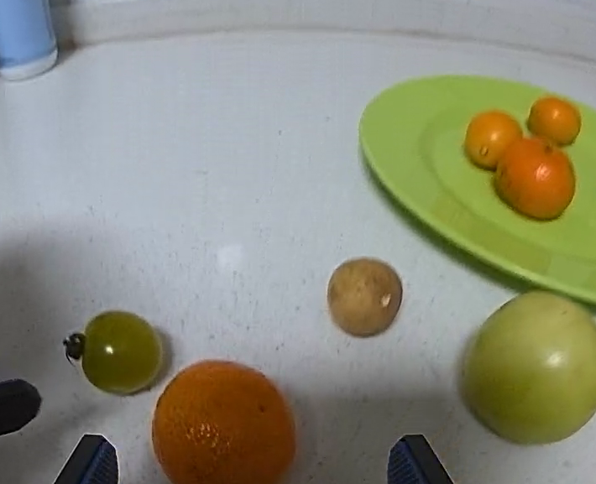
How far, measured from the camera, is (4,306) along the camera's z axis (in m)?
0.197

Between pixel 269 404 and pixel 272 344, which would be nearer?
pixel 269 404

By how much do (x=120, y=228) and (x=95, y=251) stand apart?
1.8cm

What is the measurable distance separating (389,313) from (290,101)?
20.9 centimetres

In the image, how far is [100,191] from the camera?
0.261 meters

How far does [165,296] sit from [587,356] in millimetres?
158

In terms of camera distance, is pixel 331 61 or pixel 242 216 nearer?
pixel 242 216

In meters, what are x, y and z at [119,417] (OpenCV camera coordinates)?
(-0.060, 0.059, 0.160)

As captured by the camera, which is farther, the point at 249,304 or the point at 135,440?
the point at 249,304

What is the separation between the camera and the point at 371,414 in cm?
16.5

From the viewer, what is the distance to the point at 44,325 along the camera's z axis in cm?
19.0

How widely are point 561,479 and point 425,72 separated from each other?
0.336 metres

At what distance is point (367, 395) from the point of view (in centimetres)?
17.1

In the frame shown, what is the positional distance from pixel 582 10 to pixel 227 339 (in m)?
0.536

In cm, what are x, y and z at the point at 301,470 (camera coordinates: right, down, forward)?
(0.2, 7.0, 14.9)

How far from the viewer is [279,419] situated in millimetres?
132

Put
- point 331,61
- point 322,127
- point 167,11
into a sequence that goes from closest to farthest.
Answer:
point 322,127, point 331,61, point 167,11

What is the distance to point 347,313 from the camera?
180 millimetres

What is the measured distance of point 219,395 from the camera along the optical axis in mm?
129

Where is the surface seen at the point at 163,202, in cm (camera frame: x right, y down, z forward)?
(-6.7, -2.1, 25.3)

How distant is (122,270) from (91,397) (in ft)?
0.215

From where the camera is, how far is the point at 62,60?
16.89 inches

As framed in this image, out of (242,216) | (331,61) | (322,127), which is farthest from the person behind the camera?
(331,61)
